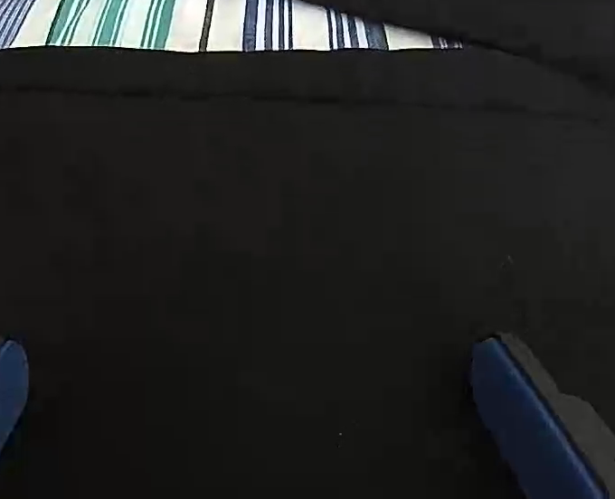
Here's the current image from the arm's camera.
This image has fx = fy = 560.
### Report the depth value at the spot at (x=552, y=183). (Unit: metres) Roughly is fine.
Approximately 0.14 metres.

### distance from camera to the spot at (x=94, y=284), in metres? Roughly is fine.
I'd estimate 0.13 metres.

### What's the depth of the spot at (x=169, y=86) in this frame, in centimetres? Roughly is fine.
15 centimetres or so.

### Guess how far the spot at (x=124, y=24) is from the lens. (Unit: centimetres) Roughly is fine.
Somewhere near 18 centimetres.

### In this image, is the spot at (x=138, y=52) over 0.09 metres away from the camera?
yes

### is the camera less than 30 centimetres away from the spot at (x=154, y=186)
yes

